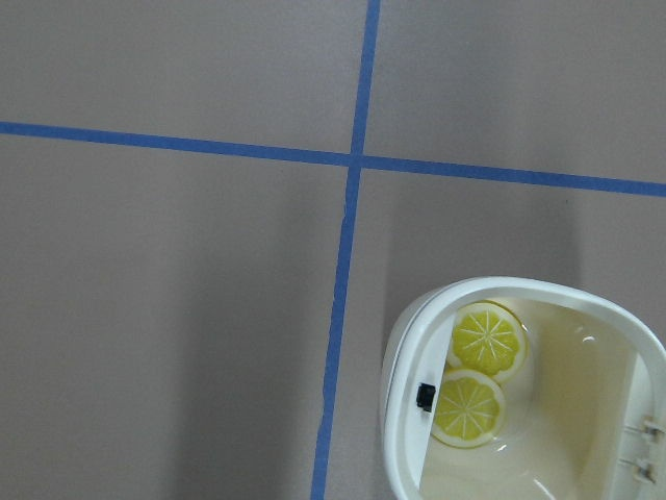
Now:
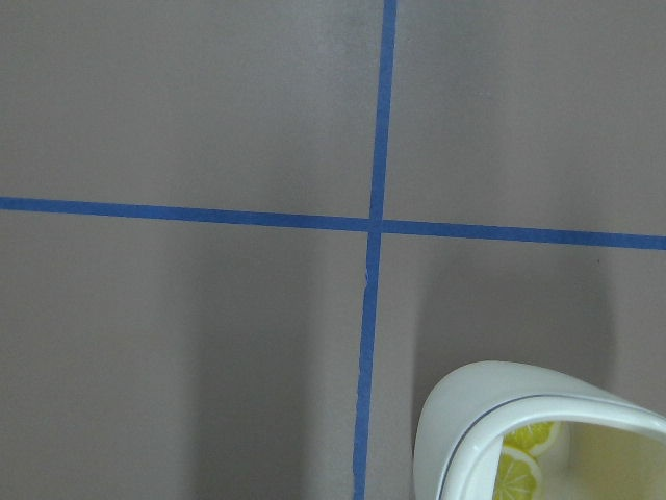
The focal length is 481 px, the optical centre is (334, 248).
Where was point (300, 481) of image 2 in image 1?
[271, 403]
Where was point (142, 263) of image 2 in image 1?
[132, 187]
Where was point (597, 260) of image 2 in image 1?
[566, 201]
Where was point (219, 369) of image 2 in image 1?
[199, 291]
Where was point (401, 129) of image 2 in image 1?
[384, 72]
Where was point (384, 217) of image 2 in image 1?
[364, 153]
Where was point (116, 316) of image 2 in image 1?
[103, 236]
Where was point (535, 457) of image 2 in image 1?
[500, 385]
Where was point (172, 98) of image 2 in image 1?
[171, 36]
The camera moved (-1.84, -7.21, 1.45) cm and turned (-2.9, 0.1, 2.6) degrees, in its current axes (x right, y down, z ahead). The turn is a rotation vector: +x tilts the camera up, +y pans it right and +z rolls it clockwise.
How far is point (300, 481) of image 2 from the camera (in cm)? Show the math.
Same point in image 1: (271, 403)
Lens distortion: small
Corrected for the turn = (271, 403) rotated by (2.9, -0.1, -2.6) degrees = (278, 379)
Shift in y = 379 - 481 = -102 px
Pixels from centre = 379 - 248 = 131 px
Depth = (focal length × move down - pixels from centre × move ahead) / shift = (481 × (-7.21) - 131 × 1.45) / (-102) = (-3468.01 - 189.95) / (-102) = -3657.96 / (-102) = 35.9 cm
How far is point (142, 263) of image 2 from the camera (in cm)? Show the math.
Same point in image 1: (132, 187)
Lens distortion: small
Corrected for the turn = (132, 187) rotated by (2.9, -0.1, -2.6) degrees = (126, 171)
Shift in y = 171 - 263 = -92 px
Pixels from centre = 171 - 248 = -77 px
Depth = (focal length × move down - pixels from centre × move ahead) / shift = (481 × (-7.21) - (-77) × 1.45) / (-92) = (-3468.01 - (-111.65)) / (-92) = -3356.36 / (-92) = 36.5 cm
